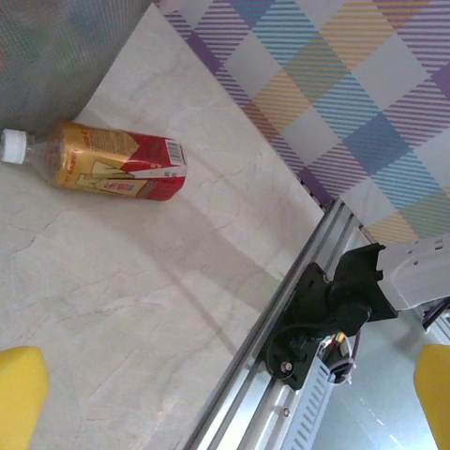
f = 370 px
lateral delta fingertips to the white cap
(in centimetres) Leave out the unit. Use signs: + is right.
-19.3
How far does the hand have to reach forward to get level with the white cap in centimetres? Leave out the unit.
26.3
